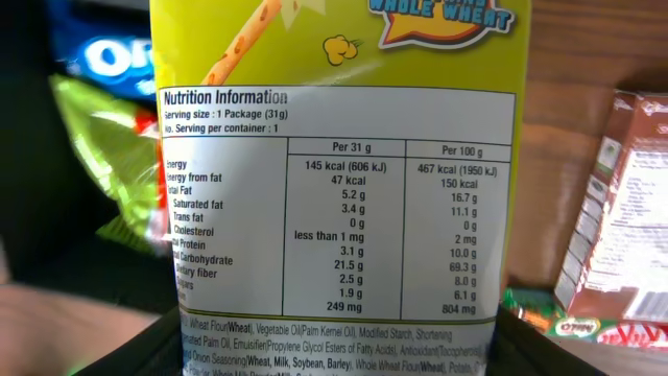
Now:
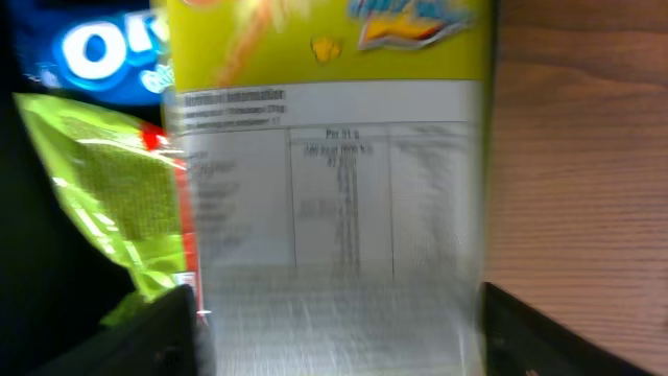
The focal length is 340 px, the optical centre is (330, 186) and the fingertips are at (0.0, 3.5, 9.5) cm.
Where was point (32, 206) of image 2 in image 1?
[56, 150]
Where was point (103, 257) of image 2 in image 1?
[100, 192]
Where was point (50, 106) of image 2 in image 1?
[74, 87]
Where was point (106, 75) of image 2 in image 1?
[115, 75]
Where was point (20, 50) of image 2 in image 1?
[56, 43]
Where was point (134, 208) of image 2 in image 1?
[127, 163]
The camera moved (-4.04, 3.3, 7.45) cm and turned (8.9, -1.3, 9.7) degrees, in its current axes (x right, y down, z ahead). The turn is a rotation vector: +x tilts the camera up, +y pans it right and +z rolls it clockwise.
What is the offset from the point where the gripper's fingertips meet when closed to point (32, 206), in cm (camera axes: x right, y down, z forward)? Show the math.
Match in image 1: (56, 150)
Lens distortion: small
Corrected for the turn = (56, 150) rotated by (-8.9, 1.3, -9.7) degrees = (69, 248)
Parallax in y = 248 - 206 = 42 px
Pixels from centre = 248 - 186 = 62 px
Depth = (focal length * move down - pixels from centre * move ahead) / parallax = (340 * 3.3 - 62 * 7.45) / 42 = (1122 - 461.9) / 42 = 660.1 / 42 = 15.7 cm
Right of the camera ≈ -14.0 cm
Down from the camera ≈ 0.9 cm
Offset = (right, down, depth) - fingertips = (-14.0, 0.9, 15.7) - (0.0, 3.5, 9.5) = (-14.0, -2.6, 6.2) cm
Is that point where the fingertips would close? no
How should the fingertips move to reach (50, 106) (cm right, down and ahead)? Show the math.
Match in image 1: (74, 87)
Lens distortion: small
Corrected for the turn = (74, 87) rotated by (-8.9, 1.3, -9.7) degrees = (83, 185)
Parallax in y = 185 - 106 = 79 px
Pixels from centre = 185 - 186 = -1 px
Depth = (focal length * move down - pixels from centre * move ahead) / parallax = (340 * 3.3 - (-1) * 7.45) / 79 = (1122 - (-7.45)) / 79 = 1129.45 / 79 = 14.3 cm
Right of the camera ≈ -12.0 cm
Down from the camera ≈ -3.4 cm
Offset = (right, down, depth) - fingertips = (-12.0, -3.4, 14.3) - (0.0, 3.5, 9.5) = (-12.0, -6.9, 4.8) cm
Is that point where the fingertips would close? no
